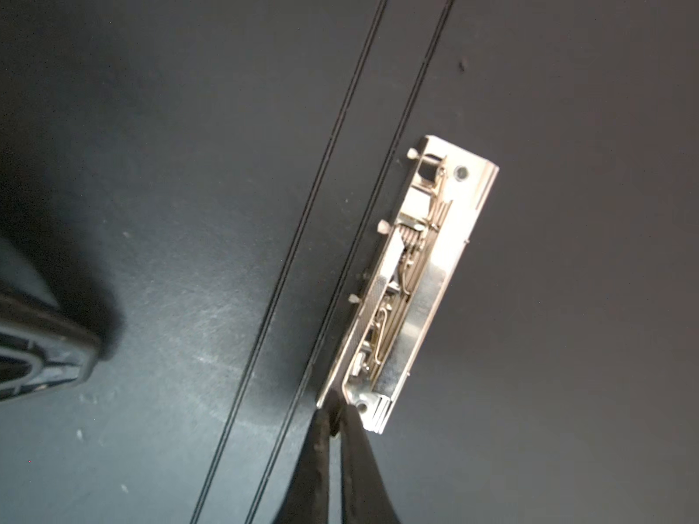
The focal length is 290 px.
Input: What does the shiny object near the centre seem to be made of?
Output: Metal
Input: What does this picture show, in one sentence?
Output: A shiny metal clip-like mechanism lies on a dark surface at the tip of a dark gripper, beside two thin parallel lines.
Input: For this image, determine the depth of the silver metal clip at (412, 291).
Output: ~102mm
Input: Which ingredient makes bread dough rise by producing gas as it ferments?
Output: Yeast
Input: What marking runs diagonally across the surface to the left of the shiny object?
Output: Two thin, dark parallel lines
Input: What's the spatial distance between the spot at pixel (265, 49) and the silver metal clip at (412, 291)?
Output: ~88mm
